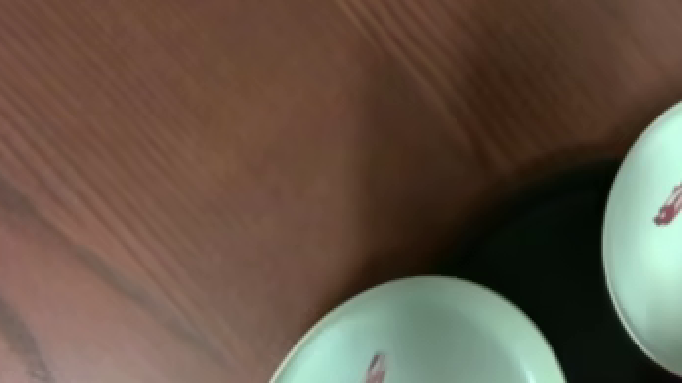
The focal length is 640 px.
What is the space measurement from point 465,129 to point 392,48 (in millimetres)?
65

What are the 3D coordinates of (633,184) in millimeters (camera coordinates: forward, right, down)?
(360, 174, -5)

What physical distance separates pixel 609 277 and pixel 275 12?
24.5 cm

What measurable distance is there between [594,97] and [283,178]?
0.204 m

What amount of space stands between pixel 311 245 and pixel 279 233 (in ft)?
0.059

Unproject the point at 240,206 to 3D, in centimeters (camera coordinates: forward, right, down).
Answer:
(35.9, -5.2, 0.8)

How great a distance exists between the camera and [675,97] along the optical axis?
0.408 m

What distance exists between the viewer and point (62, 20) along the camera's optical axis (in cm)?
36.5

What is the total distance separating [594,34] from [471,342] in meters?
0.222

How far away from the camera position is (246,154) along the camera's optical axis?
0.364 meters

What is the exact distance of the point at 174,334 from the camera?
0.343 meters

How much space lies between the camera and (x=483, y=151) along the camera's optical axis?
383 millimetres

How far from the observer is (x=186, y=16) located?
374mm

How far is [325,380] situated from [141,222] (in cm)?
12.4

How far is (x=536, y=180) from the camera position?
0.381 meters

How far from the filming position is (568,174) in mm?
379

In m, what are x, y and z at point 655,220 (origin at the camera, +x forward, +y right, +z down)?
(0.368, 0.193, 0.017)

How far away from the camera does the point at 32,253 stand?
342 mm
